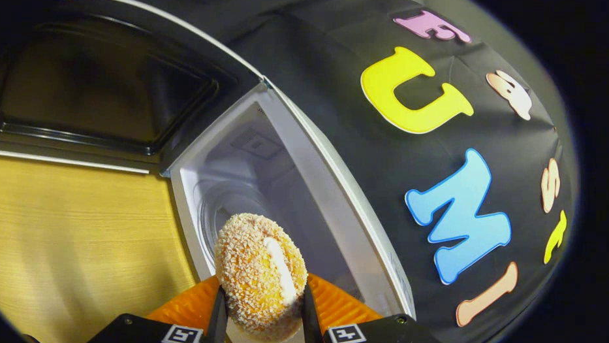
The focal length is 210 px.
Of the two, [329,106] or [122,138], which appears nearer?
[122,138]

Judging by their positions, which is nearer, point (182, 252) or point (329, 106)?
point (182, 252)

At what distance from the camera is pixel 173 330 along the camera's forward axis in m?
0.047

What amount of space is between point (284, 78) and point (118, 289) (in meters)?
0.721

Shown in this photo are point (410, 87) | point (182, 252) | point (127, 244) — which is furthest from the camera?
point (410, 87)

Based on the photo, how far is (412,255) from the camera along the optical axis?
479 millimetres

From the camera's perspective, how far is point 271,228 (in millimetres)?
121

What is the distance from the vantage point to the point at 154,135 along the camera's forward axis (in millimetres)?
219

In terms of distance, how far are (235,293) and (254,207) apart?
0.266 m

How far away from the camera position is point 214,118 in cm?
23.8

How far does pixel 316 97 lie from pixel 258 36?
0.348m

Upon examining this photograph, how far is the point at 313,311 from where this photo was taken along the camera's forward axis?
0.279 ft

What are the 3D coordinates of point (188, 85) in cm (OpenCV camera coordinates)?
(-11.8, -10.9, 18.3)

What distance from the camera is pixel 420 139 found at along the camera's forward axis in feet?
1.658

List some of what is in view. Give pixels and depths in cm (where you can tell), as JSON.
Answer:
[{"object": "sugared bun", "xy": [260, 274], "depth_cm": 10.0}, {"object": "door", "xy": [92, 89]}, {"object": "microwave oven", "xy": [294, 210]}]

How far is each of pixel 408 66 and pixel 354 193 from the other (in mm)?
579

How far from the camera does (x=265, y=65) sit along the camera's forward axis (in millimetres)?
642

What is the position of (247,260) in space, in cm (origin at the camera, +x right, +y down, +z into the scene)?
(-3.0, 5.6, 10.3)
